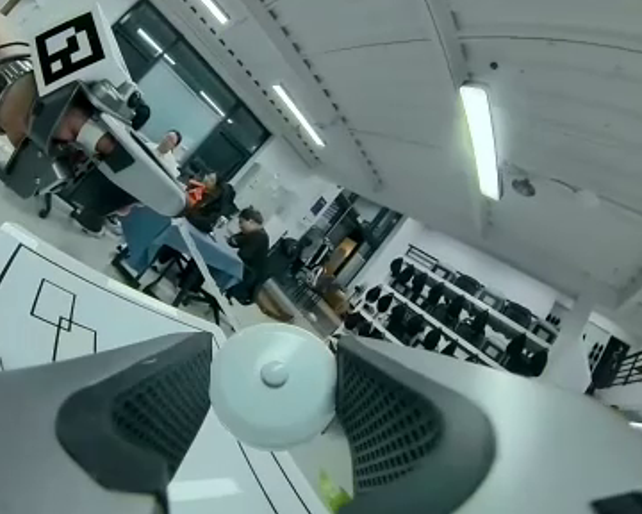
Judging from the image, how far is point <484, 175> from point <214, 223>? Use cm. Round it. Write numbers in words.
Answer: two hundred twenty-one centimetres
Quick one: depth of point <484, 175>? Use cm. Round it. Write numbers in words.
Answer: two hundred seven centimetres
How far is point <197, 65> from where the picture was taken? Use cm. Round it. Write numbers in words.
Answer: three hundred sixty-six centimetres
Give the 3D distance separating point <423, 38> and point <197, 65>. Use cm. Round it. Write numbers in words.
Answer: four hundred four centimetres
